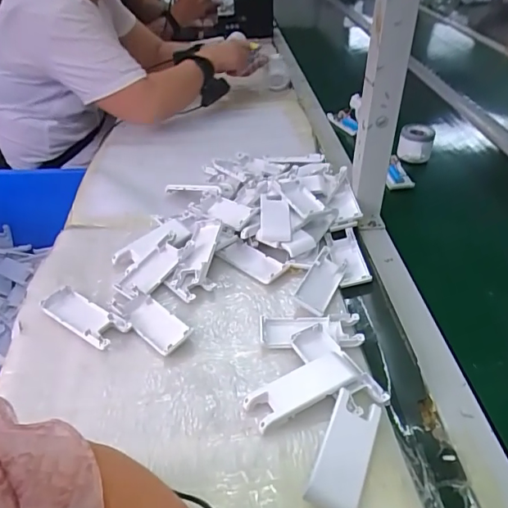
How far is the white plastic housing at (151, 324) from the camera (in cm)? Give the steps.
Endpoints: (116, 294), (180, 345)
True size ≈ 8.7 cm
Size in pixels = √((180 − 116)² + (345 − 294)²) = 82 px
Focal length ≈ 470 px
Depth = focal length × true size / size in pixels = 470 × 8.7 / 82 = 49.9 cm
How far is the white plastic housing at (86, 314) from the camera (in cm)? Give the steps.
Endpoints: (57, 290), (126, 332)
True size ≈ 8.8 cm
Size in pixels = √((126 − 57)² + (332 − 290)²) = 81 px
Depth = focal length × true size / size in pixels = 470 × 8.8 / 81 = 51.1 cm
